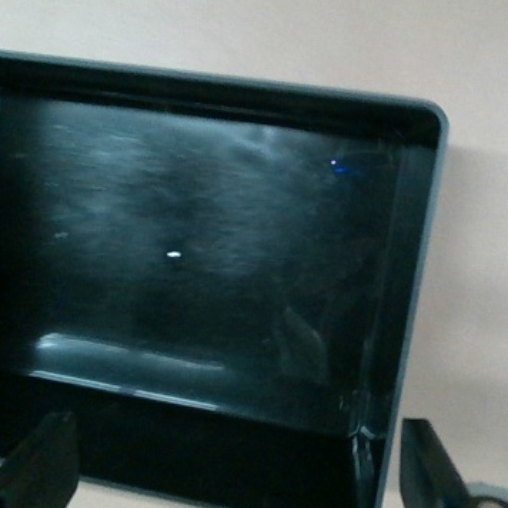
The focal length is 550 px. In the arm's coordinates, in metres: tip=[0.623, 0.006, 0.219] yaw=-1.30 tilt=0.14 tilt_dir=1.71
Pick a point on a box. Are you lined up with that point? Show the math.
Box: at (147, 257)
Where the gripper would land: (303, 289)
Error right in the image ≈ -0.107 m
Error up in the image ≈ 0.020 m
Image right, in the arm's axes = (cos(yaw), sin(yaw)) = (cos(-1.30), sin(-1.30)) = (0.267, -0.964)
Image up, in the arm's axes = (-sin(yaw), cos(yaw)) = (0.964, 0.267)
Move = error right × image right + error up × image up = -0.107 × (0.267, -0.964) + 0.020 × (0.964, 0.267) = (-0.009, 0.108) m
New position = tip + move = (0.623, 0.006) + (-0.009, 0.108) = (0.614, 0.114) m
Distance to move = √((-0.009)² + 0.108²) = 0.108 m
Lined up (within 0.02 m)? 0.108 ≥ 0.02, so no
